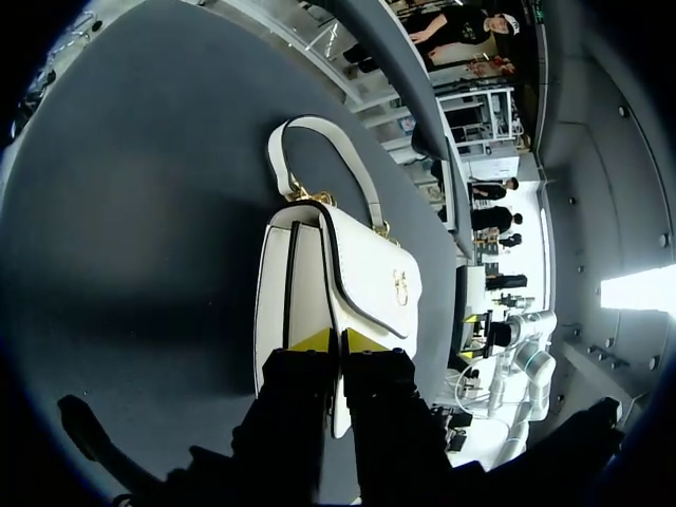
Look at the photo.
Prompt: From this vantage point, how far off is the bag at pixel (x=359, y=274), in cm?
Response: 13.1cm

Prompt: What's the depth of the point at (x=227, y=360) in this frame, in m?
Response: 0.127m

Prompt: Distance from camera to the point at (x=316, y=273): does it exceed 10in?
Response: no

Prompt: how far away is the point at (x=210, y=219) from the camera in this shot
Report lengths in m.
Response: 0.127m

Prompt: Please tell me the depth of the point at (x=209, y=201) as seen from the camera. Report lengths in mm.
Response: 126mm

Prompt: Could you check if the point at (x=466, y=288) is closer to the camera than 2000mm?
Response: yes

